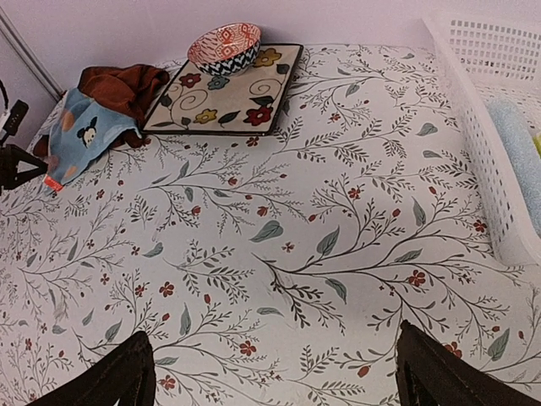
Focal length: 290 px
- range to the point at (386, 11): 355 mm
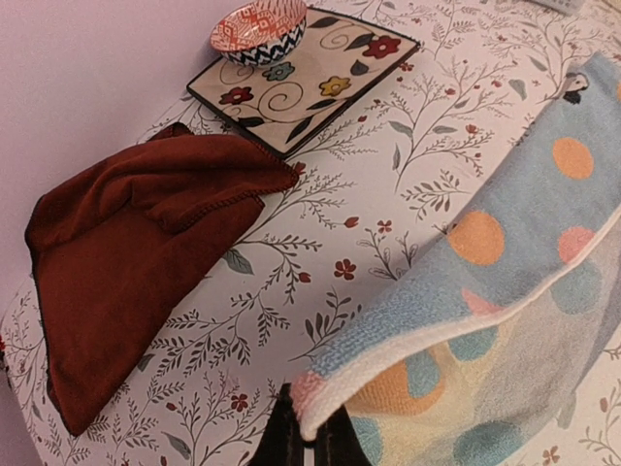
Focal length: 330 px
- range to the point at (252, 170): 295 mm
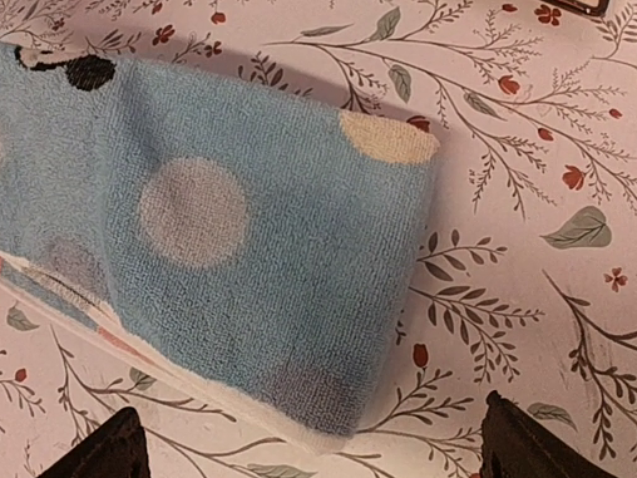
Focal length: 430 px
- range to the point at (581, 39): 185 mm
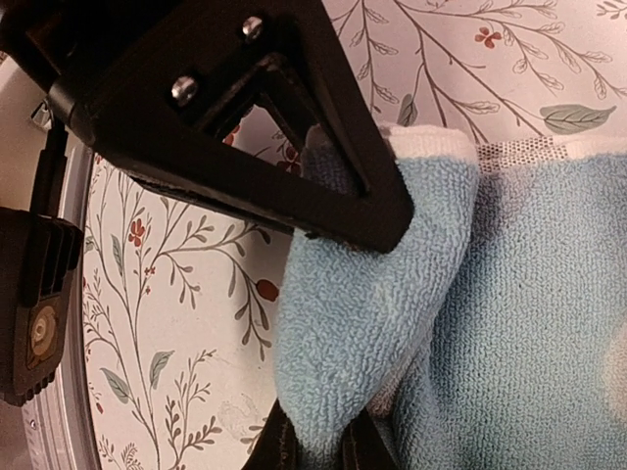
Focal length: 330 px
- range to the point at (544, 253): 93 mm
